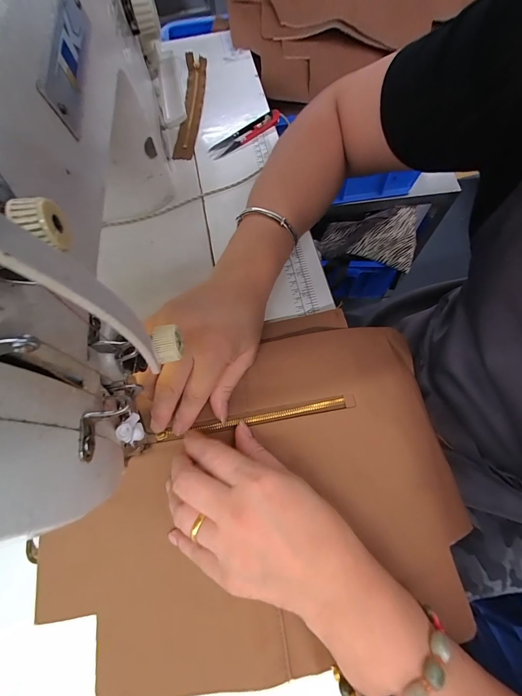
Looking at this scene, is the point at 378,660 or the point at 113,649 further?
the point at 113,649

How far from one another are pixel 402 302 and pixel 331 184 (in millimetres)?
234

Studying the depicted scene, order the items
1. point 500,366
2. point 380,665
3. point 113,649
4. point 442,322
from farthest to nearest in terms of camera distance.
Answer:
point 442,322
point 500,366
point 113,649
point 380,665

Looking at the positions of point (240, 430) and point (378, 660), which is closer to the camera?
point (378, 660)

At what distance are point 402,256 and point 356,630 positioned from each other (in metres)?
0.76

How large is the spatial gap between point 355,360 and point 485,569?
25.8 cm

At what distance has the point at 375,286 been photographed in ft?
3.04

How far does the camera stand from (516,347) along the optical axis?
0.25 meters

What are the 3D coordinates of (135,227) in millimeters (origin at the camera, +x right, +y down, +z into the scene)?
(-145, -140, 353)

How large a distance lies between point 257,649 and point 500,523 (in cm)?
27.6

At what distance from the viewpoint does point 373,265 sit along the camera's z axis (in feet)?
2.61

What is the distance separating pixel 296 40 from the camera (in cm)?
46.8

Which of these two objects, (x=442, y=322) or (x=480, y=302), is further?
(x=442, y=322)

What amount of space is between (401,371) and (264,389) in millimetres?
132

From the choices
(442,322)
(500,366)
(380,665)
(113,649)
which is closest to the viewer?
(380,665)

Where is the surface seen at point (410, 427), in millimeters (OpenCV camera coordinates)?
(129, 69, 266)

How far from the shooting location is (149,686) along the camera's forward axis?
0.680 feet

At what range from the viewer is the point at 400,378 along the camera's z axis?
0.28 metres

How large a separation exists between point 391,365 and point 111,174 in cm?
33.1

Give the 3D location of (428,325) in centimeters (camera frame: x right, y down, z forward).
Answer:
(24.2, -3.3, 44.1)

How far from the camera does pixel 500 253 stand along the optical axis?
0.796ft

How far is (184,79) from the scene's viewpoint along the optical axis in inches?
17.42

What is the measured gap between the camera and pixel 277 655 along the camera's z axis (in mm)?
205
